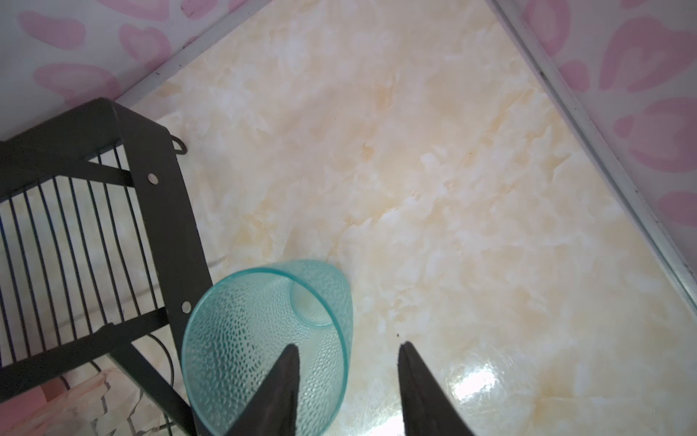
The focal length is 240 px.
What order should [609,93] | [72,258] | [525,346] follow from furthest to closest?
[72,258], [609,93], [525,346]

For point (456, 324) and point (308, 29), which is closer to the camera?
point (456, 324)

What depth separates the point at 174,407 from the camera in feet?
0.501

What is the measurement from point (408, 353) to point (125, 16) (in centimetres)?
33.9

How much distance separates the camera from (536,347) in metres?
0.200

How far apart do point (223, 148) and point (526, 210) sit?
0.921 feet

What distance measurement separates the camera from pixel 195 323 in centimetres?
11.5

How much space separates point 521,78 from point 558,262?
149 mm

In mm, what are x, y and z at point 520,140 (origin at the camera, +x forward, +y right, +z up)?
(207, 147, 63)

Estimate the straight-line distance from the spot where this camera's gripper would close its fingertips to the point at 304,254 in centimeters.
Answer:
13.8

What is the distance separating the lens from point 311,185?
0.745ft

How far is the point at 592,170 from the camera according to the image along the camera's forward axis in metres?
0.199

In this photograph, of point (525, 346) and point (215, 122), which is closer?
point (525, 346)

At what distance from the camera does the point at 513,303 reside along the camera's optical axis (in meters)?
0.203

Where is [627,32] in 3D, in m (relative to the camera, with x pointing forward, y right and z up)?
(0.191, 0.221, 0.138)

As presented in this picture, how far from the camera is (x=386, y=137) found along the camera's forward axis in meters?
0.220

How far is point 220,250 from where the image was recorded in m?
0.235

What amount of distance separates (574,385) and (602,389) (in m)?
0.021

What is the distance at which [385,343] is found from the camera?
0.214m

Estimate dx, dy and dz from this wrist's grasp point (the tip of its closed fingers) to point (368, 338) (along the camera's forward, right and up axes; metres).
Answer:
(0.122, 0.020, -0.048)

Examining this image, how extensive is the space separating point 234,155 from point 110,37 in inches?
6.00

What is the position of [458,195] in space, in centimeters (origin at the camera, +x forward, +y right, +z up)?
(21.1, 9.7, 1.9)

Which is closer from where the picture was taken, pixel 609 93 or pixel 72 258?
pixel 609 93

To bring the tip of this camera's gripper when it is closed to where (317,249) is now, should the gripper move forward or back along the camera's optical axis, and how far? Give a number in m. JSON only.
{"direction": "forward", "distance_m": 0.130}

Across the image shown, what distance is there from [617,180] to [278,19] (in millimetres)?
364

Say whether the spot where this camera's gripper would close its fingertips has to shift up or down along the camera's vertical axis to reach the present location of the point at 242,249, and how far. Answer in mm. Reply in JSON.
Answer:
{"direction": "up", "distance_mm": 24}

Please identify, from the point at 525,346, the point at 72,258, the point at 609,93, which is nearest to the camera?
the point at 525,346
